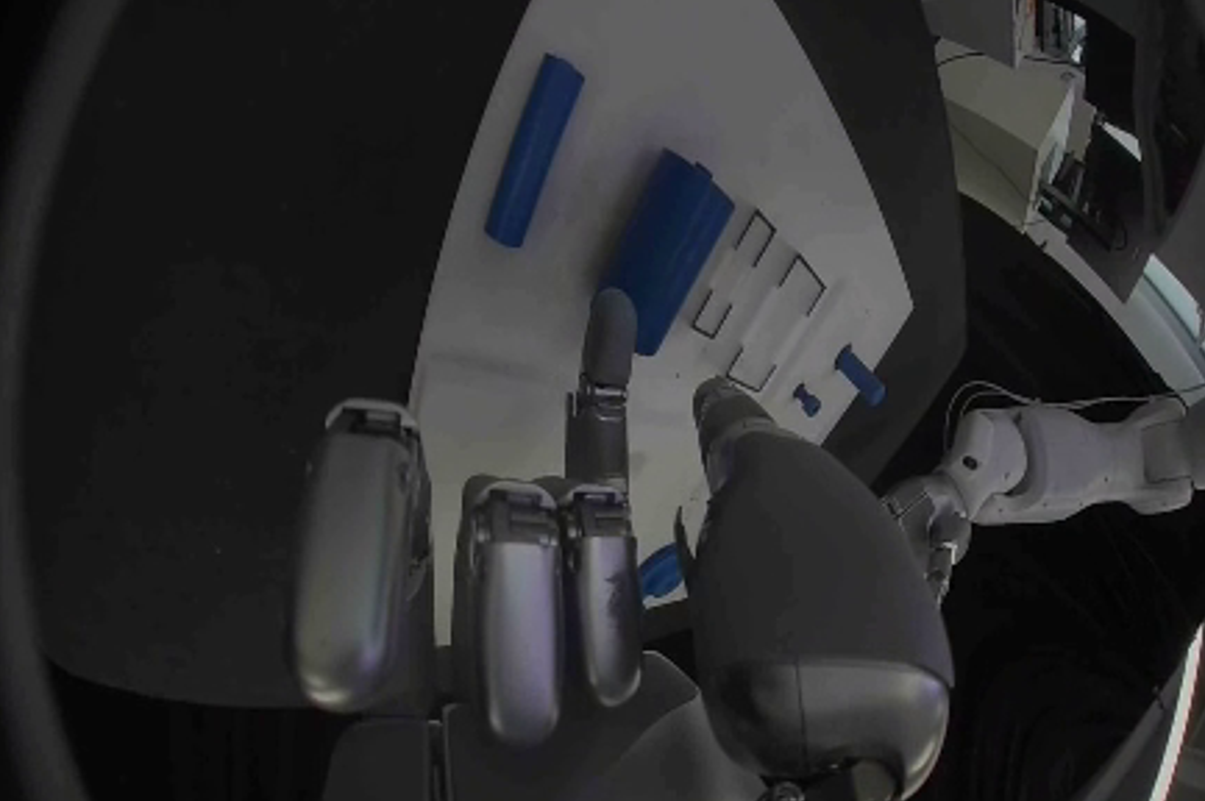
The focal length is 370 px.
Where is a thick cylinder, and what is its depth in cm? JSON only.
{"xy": [672, 218], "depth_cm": 12.0}
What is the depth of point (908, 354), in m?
0.37
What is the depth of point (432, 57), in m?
0.08
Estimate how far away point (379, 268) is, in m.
0.11
